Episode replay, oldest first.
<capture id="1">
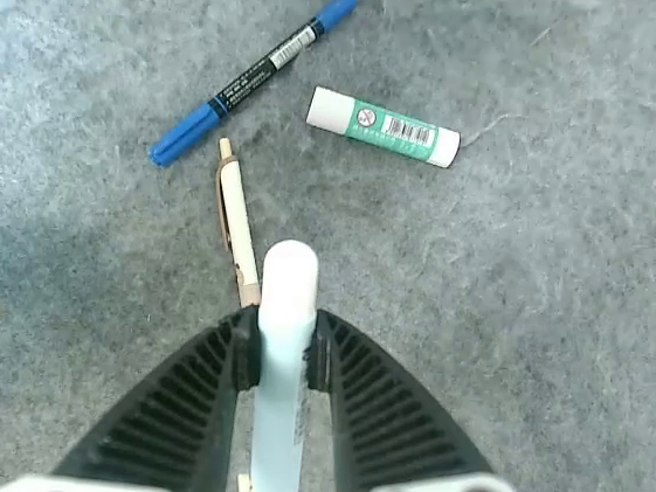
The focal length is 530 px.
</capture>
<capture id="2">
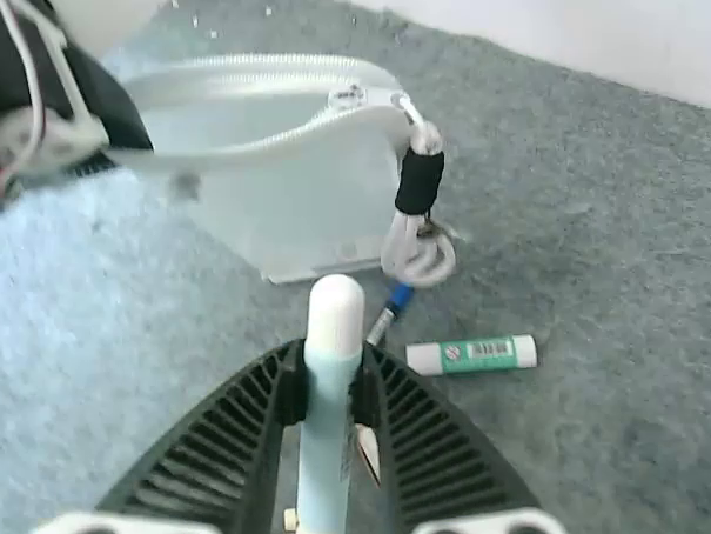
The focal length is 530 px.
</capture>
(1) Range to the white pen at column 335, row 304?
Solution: 12 centimetres
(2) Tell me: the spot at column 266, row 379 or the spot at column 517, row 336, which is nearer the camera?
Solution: The spot at column 266, row 379
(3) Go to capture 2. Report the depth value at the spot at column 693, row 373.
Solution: 32 centimetres
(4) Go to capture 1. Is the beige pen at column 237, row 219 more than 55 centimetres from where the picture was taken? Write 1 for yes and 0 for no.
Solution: 0
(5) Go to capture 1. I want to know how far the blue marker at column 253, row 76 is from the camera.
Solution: 28 centimetres
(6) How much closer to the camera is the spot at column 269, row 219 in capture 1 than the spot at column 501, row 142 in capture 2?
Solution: 17 centimetres
